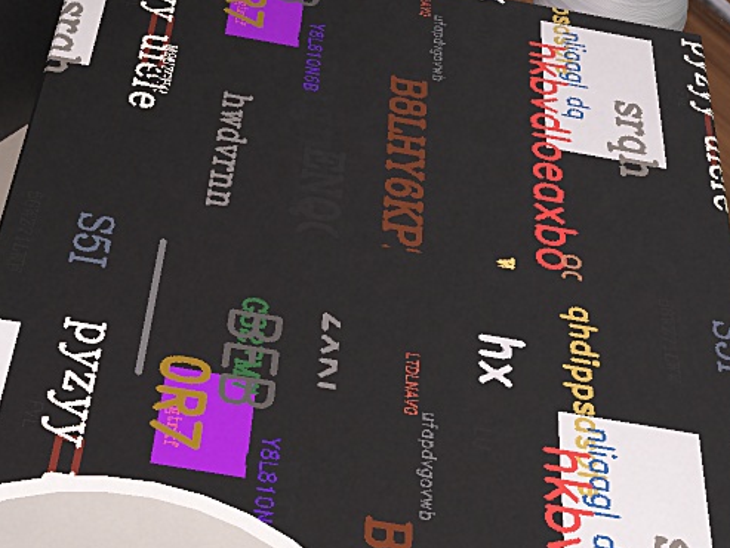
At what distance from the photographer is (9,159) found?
48.3 centimetres

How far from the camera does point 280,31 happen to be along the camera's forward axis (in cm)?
44.7

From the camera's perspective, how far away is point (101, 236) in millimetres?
382

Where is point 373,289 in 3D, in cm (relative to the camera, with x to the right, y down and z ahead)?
(0.2, 0.3, 38.6)

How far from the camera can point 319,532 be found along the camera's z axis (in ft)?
1.100

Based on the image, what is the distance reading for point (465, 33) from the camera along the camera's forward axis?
18.18 inches

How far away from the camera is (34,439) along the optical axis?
33.9 centimetres

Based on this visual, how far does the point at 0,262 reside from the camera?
0.371 metres

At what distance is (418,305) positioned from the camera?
1.263 ft

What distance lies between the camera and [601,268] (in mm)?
405

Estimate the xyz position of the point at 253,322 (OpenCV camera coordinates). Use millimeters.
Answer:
(-23, 10, 372)

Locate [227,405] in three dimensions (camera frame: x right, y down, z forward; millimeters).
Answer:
(-27, 25, 354)
